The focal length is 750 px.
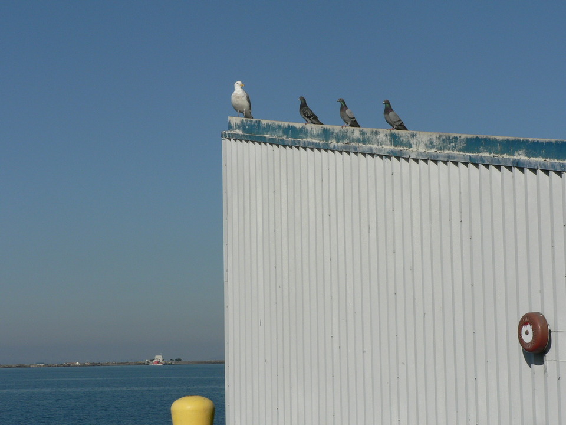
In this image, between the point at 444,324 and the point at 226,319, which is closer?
the point at 444,324

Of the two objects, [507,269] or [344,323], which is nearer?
[507,269]

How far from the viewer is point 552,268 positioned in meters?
7.46

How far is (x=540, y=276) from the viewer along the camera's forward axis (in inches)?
298

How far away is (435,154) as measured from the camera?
29.0ft

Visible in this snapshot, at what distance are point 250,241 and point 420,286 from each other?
3.42m

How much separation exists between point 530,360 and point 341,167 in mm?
3751

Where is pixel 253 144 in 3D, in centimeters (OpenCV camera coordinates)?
(-47, -106, 1176)

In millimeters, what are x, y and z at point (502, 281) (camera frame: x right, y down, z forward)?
(2325, 733, 7961)

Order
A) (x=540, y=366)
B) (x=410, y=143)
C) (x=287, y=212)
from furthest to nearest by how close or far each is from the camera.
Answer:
1. (x=287, y=212)
2. (x=410, y=143)
3. (x=540, y=366)

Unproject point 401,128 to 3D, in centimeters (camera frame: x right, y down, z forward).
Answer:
(160, -112, 1014)

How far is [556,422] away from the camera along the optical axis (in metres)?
7.38

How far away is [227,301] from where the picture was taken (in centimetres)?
1191

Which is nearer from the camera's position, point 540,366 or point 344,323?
point 540,366

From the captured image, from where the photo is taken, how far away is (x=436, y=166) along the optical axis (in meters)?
8.88

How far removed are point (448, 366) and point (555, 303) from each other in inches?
63.7

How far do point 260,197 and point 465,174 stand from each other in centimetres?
381

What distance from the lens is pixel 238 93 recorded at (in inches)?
520

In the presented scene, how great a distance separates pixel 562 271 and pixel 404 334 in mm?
2311

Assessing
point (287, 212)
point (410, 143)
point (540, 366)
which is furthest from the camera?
point (287, 212)

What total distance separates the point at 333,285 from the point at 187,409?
351cm

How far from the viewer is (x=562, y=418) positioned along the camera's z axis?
289 inches

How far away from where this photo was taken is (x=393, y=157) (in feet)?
31.1
